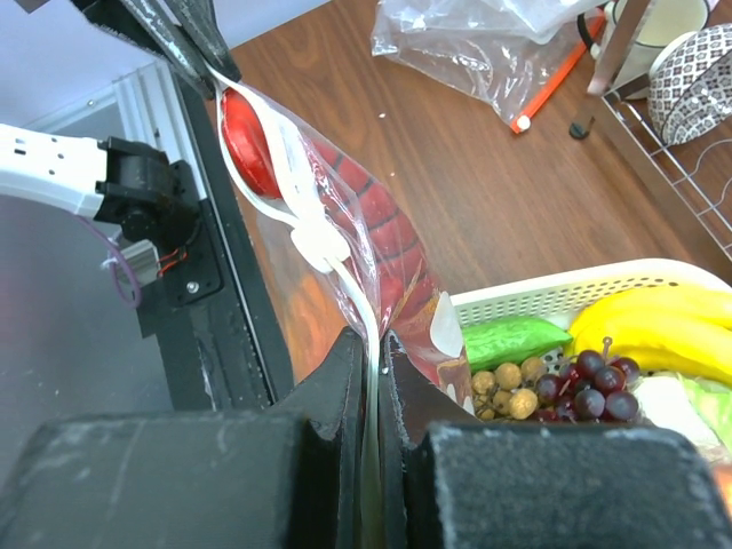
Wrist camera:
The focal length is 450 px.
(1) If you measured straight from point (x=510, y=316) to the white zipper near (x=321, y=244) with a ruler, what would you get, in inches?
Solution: Around 13.9 inches
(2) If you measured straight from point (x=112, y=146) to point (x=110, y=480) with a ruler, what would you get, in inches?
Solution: Around 19.5 inches
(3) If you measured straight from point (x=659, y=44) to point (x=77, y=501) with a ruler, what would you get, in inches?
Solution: Around 22.5 inches
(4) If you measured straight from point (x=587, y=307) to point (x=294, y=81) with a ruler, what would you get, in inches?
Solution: Around 18.8 inches
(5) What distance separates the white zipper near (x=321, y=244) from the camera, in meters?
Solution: Around 0.127 meters
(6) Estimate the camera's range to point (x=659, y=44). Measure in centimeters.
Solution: Around 44.4 centimeters
